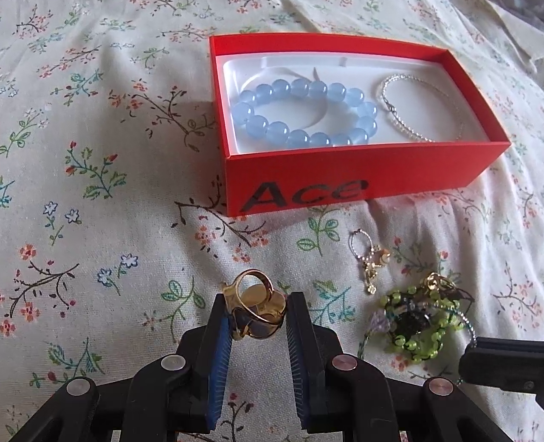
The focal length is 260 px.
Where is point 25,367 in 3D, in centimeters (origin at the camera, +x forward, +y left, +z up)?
(10.8, 12.4, -7.5)

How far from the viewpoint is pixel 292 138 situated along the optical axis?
0.151 m

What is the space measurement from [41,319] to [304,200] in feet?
0.511

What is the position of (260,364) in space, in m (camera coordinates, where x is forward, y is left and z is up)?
(0.138, 0.005, -0.068)

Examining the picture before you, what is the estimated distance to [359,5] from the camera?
12.96 inches

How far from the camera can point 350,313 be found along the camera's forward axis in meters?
0.158

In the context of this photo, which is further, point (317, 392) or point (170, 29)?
point (170, 29)

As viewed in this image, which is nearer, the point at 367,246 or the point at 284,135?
the point at 284,135

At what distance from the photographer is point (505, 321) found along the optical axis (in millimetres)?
156

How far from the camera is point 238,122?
151mm

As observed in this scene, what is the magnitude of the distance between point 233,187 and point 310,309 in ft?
0.235

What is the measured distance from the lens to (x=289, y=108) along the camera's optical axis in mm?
169

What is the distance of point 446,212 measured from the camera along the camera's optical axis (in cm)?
18.6

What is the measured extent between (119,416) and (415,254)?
17.6cm

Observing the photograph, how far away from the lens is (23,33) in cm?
23.6

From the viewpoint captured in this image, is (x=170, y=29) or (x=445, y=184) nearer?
(x=445, y=184)

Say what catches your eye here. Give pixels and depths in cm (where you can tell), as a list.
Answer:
- floral bedspread (49, 144): 16.5 cm
- open red box (347, 177): 15.7 cm
- gold ring (256, 311)
- thin silver bracelet (420, 109)
- blue bead bracelet (305, 114)

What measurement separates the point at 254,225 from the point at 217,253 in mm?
27
